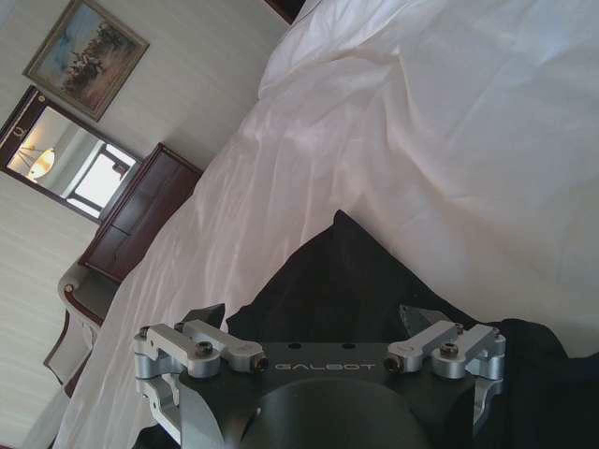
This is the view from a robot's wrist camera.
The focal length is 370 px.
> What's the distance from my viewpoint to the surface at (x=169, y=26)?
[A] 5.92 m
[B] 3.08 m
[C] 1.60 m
[B] 3.08 m
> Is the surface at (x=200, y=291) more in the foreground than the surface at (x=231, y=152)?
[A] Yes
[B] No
[A] Yes
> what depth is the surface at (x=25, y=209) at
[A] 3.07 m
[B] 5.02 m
[A] 3.07 m
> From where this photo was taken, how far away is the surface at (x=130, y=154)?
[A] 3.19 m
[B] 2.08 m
[A] 3.19 m
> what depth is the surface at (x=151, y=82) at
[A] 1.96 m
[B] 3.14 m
[B] 3.14 m
